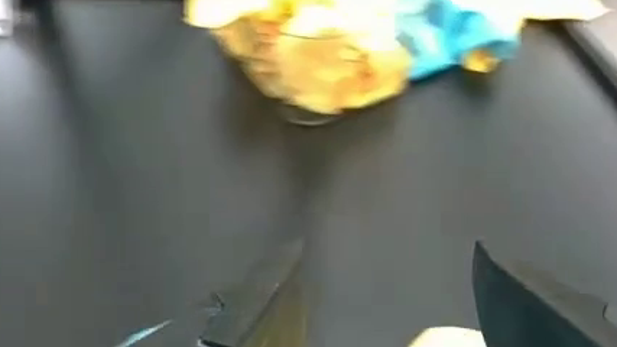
The distance between the lens and the point at x=338, y=60 is 43 centimetres.
In the comparison between the point at x=221, y=116 and the point at x=35, y=260, the closer to the camera is the point at x=35, y=260.
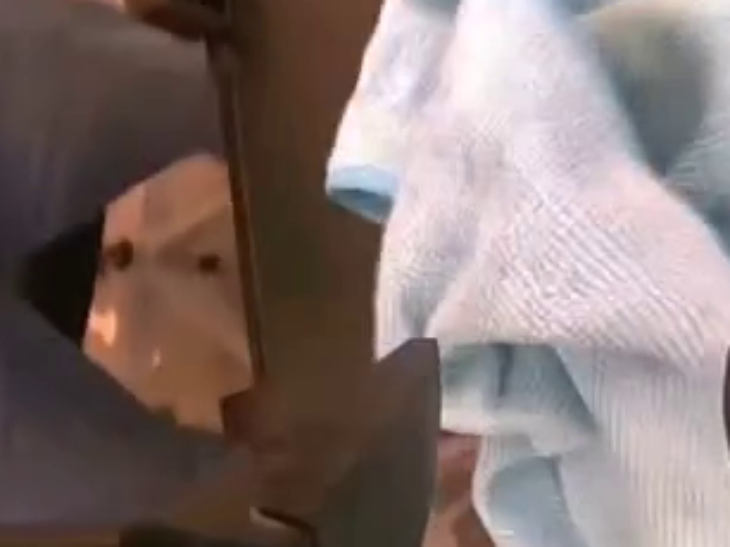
The distance between the lens and the point at x=536, y=274 is 14 centimetres.
In the comparison between the point at x=512, y=376 and the point at x=253, y=336, the closer to the camera is the point at x=512, y=376.
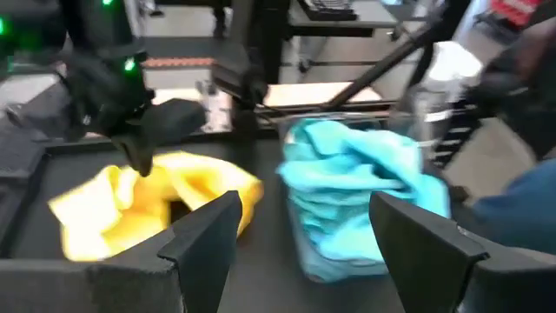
The distance between the lens and the point at x=31, y=204 is 43 centimetres.
In the comparison between the point at x=301, y=146 and the point at x=412, y=183, the closer to the camera is the point at x=412, y=183.
